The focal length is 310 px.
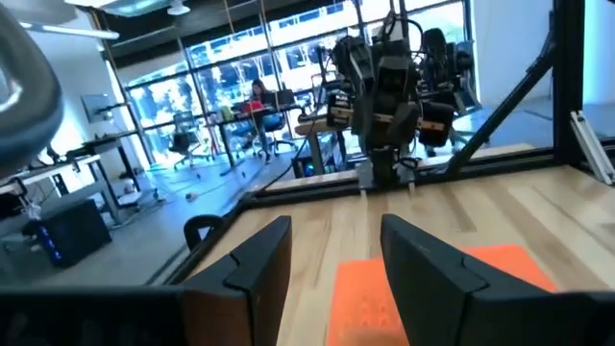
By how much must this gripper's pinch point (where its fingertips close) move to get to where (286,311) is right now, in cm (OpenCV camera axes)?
(-4.0, 15.8, 29.4)

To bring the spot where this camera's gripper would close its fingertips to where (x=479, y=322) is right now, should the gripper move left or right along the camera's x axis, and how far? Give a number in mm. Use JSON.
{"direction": "right", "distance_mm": 20}

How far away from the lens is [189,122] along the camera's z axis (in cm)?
463.8

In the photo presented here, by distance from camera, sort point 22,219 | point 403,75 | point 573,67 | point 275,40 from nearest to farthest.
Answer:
point 403,75 → point 573,67 → point 22,219 → point 275,40

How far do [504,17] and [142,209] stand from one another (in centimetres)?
476.9

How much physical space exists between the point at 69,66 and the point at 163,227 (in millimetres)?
2660

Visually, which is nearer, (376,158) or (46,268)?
(376,158)

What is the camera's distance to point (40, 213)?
278.1 cm

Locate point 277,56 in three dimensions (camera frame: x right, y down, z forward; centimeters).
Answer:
(-45.4, -167.7, 434.4)

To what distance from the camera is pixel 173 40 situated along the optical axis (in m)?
4.499

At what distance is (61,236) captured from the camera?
275.9 centimetres

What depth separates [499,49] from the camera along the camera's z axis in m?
3.517

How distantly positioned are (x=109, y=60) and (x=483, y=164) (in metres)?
5.314

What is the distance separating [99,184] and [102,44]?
2304 millimetres

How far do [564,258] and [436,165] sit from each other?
1.230ft

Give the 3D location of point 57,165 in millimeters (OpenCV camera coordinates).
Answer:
(-2569, -104, 3128)

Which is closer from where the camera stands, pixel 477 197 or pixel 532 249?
pixel 532 249

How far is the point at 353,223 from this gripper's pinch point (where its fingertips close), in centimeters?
50.0

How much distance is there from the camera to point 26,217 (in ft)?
8.843

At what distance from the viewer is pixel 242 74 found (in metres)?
4.459

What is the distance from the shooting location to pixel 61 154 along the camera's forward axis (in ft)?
11.348

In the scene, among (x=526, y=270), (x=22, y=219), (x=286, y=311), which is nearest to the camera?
(x=526, y=270)

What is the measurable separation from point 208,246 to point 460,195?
51.0cm

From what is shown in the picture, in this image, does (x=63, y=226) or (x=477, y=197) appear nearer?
(x=477, y=197)

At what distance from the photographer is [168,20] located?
4.442 metres

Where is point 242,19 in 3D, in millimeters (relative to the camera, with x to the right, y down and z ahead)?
(-941, -2194, 4339)

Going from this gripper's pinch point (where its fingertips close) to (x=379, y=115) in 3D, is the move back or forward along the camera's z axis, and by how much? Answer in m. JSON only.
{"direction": "forward", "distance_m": 0.377}
